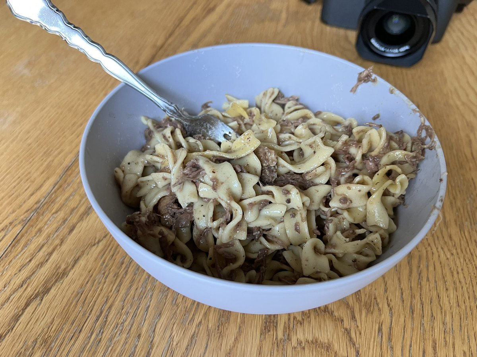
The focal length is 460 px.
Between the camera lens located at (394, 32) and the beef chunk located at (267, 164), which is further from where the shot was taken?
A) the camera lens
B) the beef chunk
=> A)
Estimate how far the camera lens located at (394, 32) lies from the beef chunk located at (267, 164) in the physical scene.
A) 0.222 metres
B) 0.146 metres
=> B)
